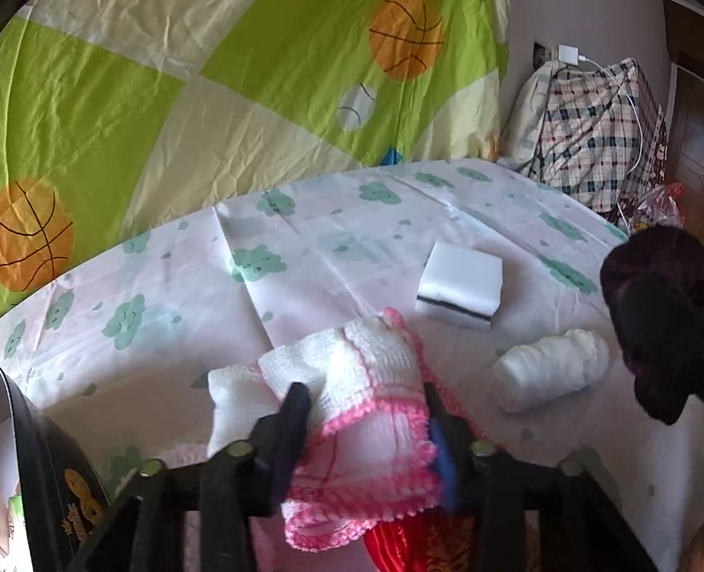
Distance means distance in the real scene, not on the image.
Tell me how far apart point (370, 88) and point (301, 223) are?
22.8cm

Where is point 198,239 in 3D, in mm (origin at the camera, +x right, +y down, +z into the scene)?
(-161, -52, 291)

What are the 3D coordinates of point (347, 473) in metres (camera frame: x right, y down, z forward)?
(-0.002, 0.055, 0.078)

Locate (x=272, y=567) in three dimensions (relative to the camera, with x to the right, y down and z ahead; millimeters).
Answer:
(-35, 116, 83)

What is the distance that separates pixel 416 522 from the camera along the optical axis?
0.074 meters

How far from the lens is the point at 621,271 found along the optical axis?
6.1 cm

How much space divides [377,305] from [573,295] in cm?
17.2

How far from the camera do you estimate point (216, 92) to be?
267mm

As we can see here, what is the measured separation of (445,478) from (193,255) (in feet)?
0.928

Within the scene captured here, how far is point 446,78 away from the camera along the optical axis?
1.290ft

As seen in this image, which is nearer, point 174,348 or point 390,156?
point 174,348

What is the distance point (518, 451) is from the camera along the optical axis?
0.121 metres

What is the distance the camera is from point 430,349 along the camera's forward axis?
0.177 metres

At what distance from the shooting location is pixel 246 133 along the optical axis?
326 mm

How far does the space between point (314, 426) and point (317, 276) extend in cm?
15.1

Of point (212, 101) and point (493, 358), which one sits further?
point (212, 101)

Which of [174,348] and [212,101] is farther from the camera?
[212,101]

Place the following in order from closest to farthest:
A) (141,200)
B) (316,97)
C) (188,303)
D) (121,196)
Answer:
(188,303) < (121,196) < (141,200) < (316,97)

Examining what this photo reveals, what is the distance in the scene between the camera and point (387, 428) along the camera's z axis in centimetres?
8.6

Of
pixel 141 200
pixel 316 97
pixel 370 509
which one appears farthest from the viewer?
pixel 316 97

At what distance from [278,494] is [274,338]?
128mm

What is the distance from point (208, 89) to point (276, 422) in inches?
13.44

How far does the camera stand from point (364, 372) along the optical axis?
0.098 m
